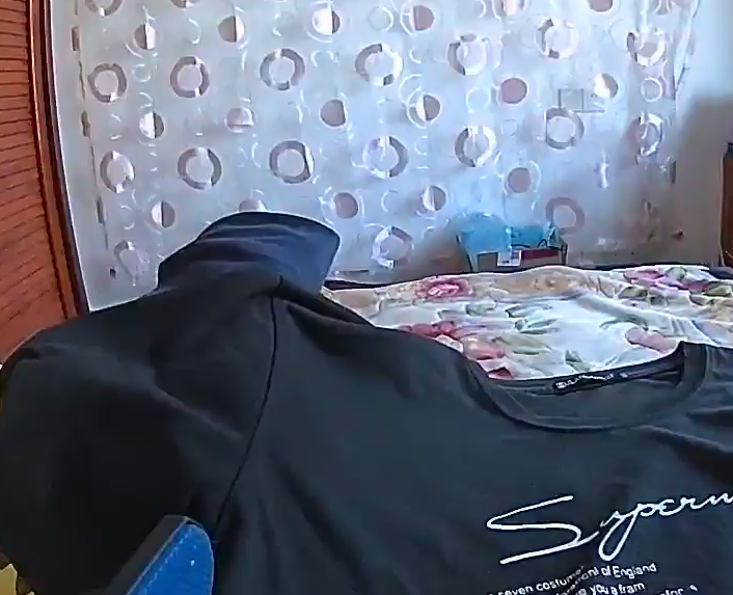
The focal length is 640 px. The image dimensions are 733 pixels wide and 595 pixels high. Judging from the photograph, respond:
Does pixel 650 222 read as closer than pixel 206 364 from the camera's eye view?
No

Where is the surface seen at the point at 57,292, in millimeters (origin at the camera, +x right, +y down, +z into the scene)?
(-662, -21, 1257)

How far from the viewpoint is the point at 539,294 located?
141.6 centimetres

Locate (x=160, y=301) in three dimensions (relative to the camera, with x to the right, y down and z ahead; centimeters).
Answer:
(-12.4, 0.1, 37.0)

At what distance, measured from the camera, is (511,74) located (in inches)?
80.02

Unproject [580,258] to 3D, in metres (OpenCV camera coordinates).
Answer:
(0.751, -0.146, 2.176)

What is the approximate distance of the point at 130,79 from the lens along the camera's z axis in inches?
80.35

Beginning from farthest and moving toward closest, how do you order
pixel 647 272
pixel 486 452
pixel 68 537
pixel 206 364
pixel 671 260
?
pixel 671 260 > pixel 647 272 > pixel 486 452 > pixel 206 364 > pixel 68 537

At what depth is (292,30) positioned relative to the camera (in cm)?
200.1

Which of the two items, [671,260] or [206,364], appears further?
[671,260]

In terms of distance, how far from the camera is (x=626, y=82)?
2005mm

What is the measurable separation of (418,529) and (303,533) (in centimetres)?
6.5

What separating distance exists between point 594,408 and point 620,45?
1.944 meters

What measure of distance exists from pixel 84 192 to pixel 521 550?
223.2cm

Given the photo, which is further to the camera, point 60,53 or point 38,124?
point 60,53

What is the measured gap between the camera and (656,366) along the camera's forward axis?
1.560 ft

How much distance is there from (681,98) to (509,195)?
73.8 cm

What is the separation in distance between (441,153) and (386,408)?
6.041ft

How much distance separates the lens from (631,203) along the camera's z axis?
7.004 ft

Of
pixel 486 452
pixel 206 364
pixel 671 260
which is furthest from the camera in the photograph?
pixel 671 260

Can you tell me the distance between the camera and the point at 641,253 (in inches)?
85.98

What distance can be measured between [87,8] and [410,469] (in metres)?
2.214

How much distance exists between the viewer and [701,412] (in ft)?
1.297
